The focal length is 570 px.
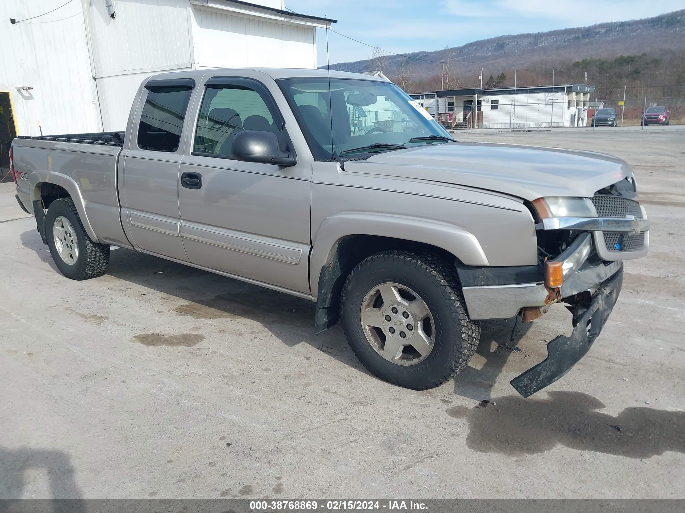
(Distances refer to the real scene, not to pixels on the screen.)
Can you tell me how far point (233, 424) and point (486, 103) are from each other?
2086 inches

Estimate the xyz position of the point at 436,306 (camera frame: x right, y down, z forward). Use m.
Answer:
(0.55, 0.29, 3.29)

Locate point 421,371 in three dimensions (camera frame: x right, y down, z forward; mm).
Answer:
(485, 710, 3482)

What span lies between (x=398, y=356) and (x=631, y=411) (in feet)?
4.60

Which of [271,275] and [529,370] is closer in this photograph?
[529,370]

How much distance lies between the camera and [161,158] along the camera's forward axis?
15.5ft

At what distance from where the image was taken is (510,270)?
3082mm

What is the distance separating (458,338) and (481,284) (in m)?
0.36

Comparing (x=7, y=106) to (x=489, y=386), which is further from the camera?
(x=7, y=106)

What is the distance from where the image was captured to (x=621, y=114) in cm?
4978

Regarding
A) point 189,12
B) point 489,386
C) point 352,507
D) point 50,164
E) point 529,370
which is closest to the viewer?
point 352,507

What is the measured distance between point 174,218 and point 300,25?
14.9 metres

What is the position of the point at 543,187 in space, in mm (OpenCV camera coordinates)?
(1061, -366, 2992)

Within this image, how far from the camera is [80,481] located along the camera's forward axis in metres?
2.84

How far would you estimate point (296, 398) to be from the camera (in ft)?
11.7

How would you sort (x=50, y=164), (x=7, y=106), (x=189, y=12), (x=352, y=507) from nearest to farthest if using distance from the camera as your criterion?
(x=352, y=507)
(x=50, y=164)
(x=189, y=12)
(x=7, y=106)

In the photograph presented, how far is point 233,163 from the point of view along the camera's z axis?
4.20 m

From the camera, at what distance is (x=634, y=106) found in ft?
186

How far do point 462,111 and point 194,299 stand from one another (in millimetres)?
52765

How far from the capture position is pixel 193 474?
2.87 meters

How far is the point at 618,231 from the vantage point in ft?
10.6

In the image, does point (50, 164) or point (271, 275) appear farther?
point (50, 164)

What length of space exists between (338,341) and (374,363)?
81cm
